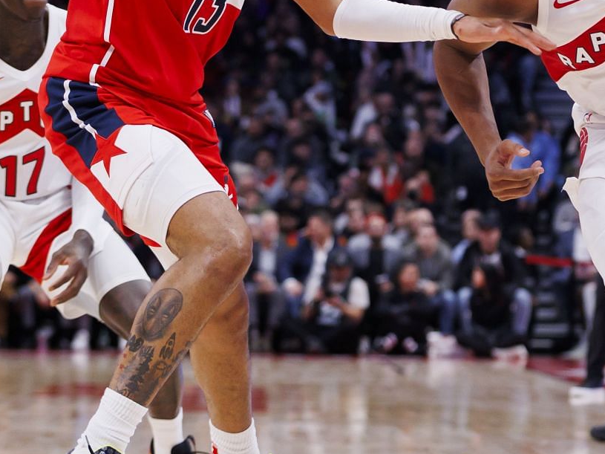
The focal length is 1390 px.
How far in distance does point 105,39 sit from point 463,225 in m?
10.8

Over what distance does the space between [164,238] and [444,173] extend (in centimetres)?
1216

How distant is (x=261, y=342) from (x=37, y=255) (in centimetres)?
930

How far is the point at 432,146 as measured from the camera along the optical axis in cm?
1583

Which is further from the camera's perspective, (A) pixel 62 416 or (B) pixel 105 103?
(A) pixel 62 416

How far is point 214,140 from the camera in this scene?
13.3ft

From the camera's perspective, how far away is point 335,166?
1653 cm

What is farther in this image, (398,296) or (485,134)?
(398,296)

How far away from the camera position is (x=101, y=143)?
3792mm

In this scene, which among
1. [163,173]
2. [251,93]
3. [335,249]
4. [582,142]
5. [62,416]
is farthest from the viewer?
[251,93]

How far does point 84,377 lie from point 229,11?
739 centimetres

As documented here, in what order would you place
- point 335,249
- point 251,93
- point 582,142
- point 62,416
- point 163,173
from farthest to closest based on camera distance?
point 251,93
point 335,249
point 62,416
point 582,142
point 163,173

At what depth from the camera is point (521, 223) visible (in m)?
15.2

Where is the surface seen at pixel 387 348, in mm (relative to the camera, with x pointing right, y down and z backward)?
(888, 1260, -14424)

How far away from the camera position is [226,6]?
158 inches

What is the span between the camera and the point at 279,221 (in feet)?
48.2

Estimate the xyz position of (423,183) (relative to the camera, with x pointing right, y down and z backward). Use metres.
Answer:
(1.32, -0.47, -15.06)

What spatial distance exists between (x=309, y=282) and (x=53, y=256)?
947 cm

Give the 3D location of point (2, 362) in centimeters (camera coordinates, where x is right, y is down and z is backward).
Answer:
(-268, 120, -1275)

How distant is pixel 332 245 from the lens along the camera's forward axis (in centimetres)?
1432

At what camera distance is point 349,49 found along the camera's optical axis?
1876cm

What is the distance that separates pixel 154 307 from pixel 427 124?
12.9 metres
